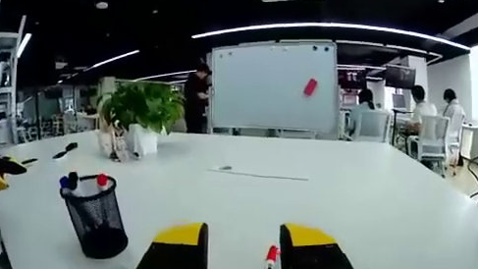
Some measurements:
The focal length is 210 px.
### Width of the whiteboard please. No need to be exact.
Around 23in

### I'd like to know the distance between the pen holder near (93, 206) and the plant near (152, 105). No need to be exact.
Around 22in

